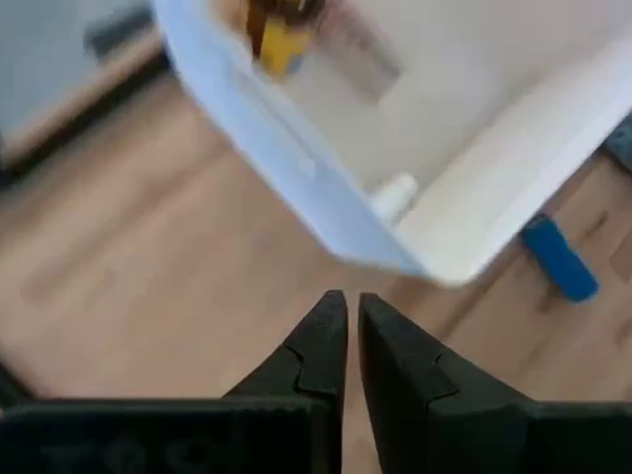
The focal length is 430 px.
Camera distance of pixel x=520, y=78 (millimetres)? 495 mm.
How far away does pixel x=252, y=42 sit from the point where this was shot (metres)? 0.387 m.
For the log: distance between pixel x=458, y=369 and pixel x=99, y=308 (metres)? 0.405 m.
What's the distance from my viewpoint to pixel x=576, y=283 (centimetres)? 49.4 cm.
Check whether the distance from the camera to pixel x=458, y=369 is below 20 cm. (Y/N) Y.
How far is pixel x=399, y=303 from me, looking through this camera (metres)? 0.467 m.
